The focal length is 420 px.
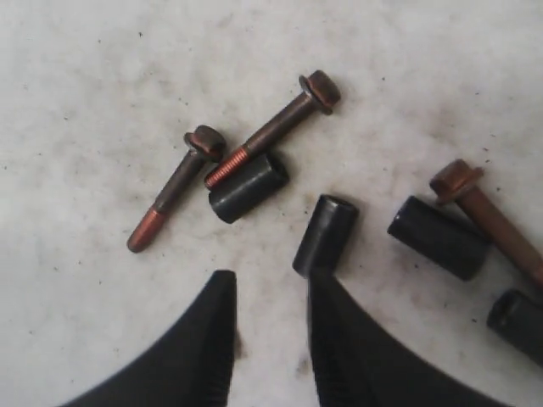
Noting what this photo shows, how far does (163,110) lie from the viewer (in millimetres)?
207

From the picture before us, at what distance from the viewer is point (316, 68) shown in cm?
18.2

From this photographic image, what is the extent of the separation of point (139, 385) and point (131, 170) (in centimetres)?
16.2

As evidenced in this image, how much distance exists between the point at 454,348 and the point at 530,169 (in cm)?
7.5

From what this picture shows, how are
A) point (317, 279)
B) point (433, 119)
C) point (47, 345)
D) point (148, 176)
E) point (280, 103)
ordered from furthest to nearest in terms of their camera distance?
point (47, 345) > point (148, 176) > point (280, 103) > point (433, 119) > point (317, 279)

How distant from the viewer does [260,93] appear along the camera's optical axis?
0.624 ft

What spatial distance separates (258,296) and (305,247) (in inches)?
1.56

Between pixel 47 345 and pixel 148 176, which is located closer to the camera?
pixel 148 176

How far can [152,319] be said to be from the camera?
0.212m

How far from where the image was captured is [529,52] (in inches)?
6.13

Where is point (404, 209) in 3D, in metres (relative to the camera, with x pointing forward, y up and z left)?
(0.157, -0.009, -0.049)

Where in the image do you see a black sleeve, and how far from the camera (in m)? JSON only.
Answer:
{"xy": [324, 235], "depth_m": 0.167}

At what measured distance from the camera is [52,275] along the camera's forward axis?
0.233 meters

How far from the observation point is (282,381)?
0.625 feet

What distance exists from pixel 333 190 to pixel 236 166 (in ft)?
0.144

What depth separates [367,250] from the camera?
176 mm

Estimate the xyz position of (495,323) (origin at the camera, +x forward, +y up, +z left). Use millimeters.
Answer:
(151, -49, -80)
